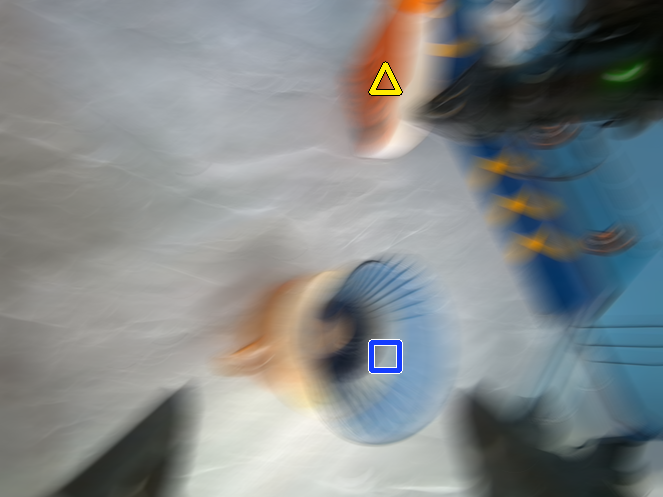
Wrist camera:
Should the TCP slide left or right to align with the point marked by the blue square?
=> right
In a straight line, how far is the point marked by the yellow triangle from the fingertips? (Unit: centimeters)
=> 36.6
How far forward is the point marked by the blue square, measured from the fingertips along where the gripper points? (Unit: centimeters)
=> 8.9
